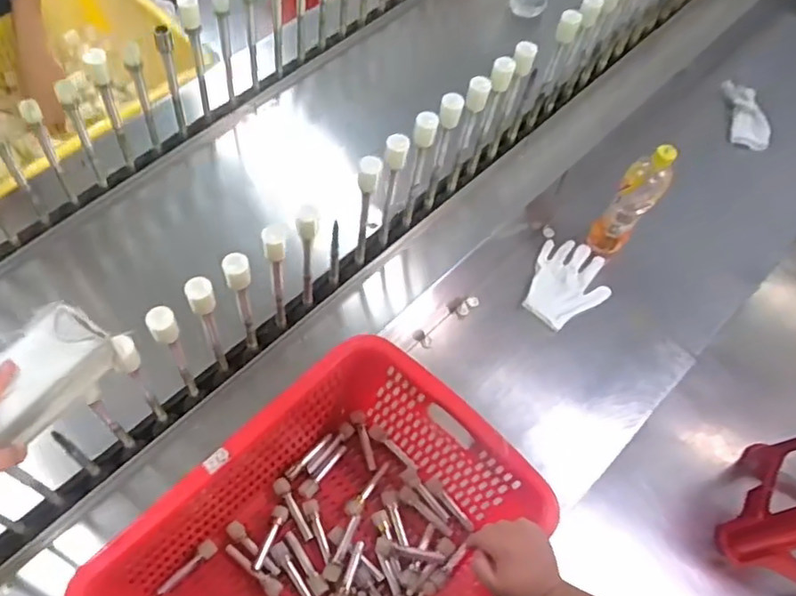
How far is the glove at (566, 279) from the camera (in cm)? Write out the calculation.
Opposite edges: (553, 240), (553, 331)
Real span ≈ 15.9 cm
Apparent span = 331 − 240 = 91 px
Focal length ≈ 620 px
Depth = focal length × real span / apparent span = 620 × 15.9 / 91 = 108.3 cm
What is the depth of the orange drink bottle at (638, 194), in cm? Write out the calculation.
Opposite edges: (674, 146), (592, 250)
Real span ≈ 22.2 cm
Apparent span = √((674 − 592)² + (250 − 146)²) = 132 px
Depth = focal length × real span / apparent span = 620 × 22.2 / 132 = 104.3 cm
